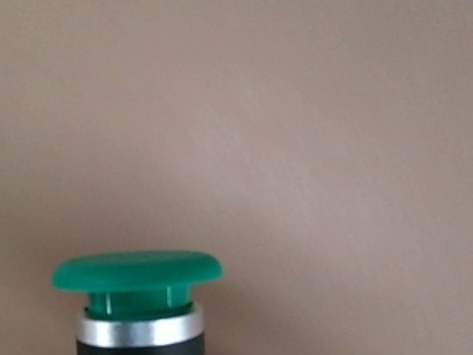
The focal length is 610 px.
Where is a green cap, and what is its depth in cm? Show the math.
Position in the image: (139, 286)
Endpoints: (54, 285), (189, 285)
Size in the image = 189 − 54 = 135 px
Actual size ≈ 3.0 cm
Distance from the camera = focal length × actual size / size in the image = 610 × 3.0 / 135 = 13.6 cm
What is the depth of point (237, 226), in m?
0.26
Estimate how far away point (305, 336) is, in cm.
26.2
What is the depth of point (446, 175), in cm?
25.6
